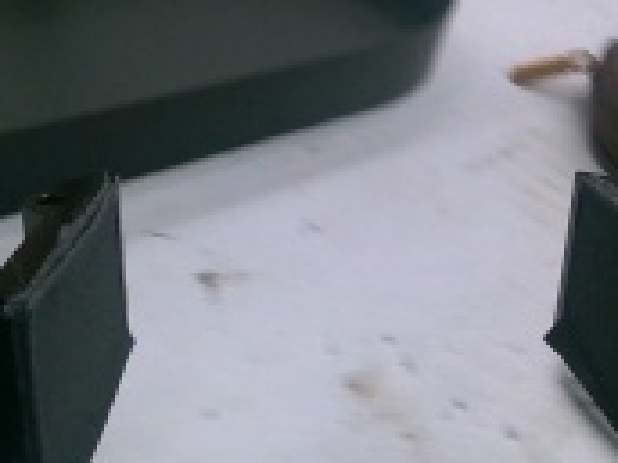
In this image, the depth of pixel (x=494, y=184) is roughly 275 millimeters.
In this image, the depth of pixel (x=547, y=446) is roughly 196 millimeters.
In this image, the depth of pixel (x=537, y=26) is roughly 384 millimeters.
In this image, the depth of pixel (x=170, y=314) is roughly 204 millimeters.
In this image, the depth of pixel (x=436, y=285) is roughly 231 millimeters.
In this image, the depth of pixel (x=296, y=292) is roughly 218 millimeters.
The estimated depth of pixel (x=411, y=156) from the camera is 279 millimeters.
